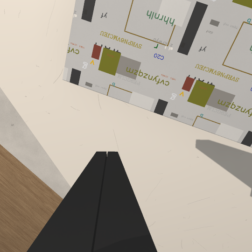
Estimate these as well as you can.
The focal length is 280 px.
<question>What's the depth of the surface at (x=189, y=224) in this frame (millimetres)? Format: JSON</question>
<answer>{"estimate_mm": 289}</answer>
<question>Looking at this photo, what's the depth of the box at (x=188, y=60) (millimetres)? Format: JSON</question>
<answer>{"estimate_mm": 188}</answer>
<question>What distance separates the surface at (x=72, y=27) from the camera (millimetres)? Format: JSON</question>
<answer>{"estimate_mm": 193}</answer>
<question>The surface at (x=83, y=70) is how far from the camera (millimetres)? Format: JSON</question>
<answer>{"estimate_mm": 207}</answer>
